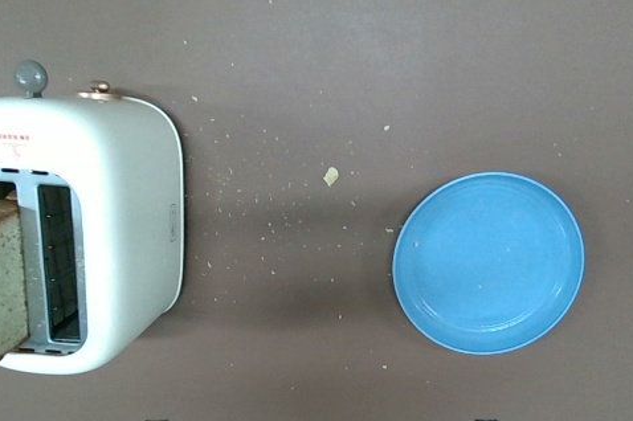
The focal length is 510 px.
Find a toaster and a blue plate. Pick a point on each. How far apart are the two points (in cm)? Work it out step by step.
Toaster: pixel (92, 164), depth: about 37.7 cm
Blue plate: pixel (489, 257), depth: about 54.7 cm
Difference across the image: about 34.5 cm
Depth difference = 54.7 - 37.7 = 17.0 cm
Total distance = sqrt(difference across the image^2 + depth difference^2) = sqrt(34.5^2 + 17.0^2) = 38.5 cm
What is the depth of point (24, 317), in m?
0.406
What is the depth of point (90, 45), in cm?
50.6
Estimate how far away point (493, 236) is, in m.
0.541
